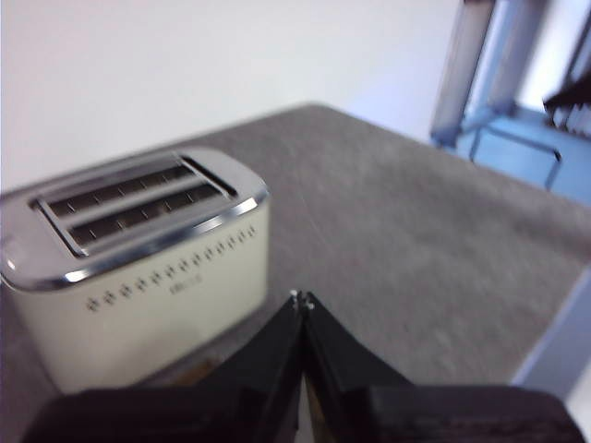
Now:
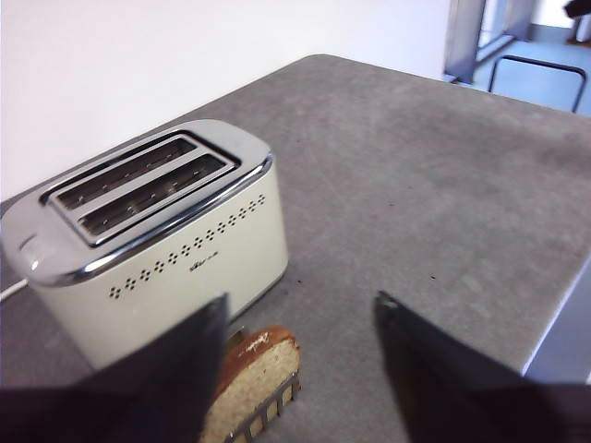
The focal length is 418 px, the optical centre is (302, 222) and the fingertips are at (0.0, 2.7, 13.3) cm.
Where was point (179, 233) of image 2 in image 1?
[167, 254]
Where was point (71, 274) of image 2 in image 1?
[52, 281]
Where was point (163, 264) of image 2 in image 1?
[147, 283]
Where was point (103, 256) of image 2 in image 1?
[87, 267]
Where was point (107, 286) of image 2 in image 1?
[87, 298]
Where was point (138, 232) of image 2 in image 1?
[126, 248]
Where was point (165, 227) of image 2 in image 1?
[154, 247]
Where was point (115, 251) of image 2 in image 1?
[101, 264]
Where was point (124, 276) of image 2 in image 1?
[106, 290]
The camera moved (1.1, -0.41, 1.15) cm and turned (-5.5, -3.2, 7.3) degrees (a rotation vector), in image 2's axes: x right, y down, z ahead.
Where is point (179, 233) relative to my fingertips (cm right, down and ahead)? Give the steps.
In image 1: (167, 254)
Lens distortion: small
With the camera's turn undone = (167, 254) rotated by (5.5, 3.2, -7.3) degrees = (195, 229)
Shift in x = 195 - 179 = 16 px
Pixels from centre = 195 - 302 = -107 px
Depth = (focal length · move right - pixels from centre · move ahead) / shift = (418 · 1.1 - (-107) · 1.15) / 16 = (459.8 - (-123.05)) / 16 = 582.85 / 16 = 36.4 cm
Right of the camera = (x - centre x) · depth / focal length = (179 - 302) · 36.4 / 418 = -10.7 cm
Down from the camera = (y - centre y) · depth / focal length = (233 - 222) · 36.4 / 418 = 1.0 cm
From the fingertips = (right, down, depth) - fingertips = (-10.7, 1.0, 36.4) - (0.0, 2.7, 13.3) = (-10.7, -1.7, 23.1) cm
Would the fingertips close on that exact spot? no
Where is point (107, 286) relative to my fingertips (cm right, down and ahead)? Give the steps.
In image 1: (87, 298)
Lens distortion: small
With the camera's turn undone = (87, 298) rotated by (5.5, 3.2, -7.3) degrees = (127, 280)
Shift in x = 127 - 107 = 20 px
Pixels from centre = 127 - 302 = -175 px
Depth = (focal length · move right - pixels from centre · move ahead) / shift = (418 · 1.1 - (-175) · 1.15) / 20 = (459.8 - (-201.25)) / 20 = 661.05 / 20 = 33.1 cm
Right of the camera = (x - centre x) · depth / focal length = (107 - 302) · 33.1 / 418 = -15.4 cm
Down from the camera = (y - centre y) · depth / focal length = (286 - 222) · 33.1 / 418 = 5.1 cm
From the fingertips = (right, down, depth) - fingertips = (-15.4, 5.1, 33.1) - (0.0, 2.7, 13.3) = (-15.4, 2.4, 19.8) cm
Would the fingertips close on that exact spot? no
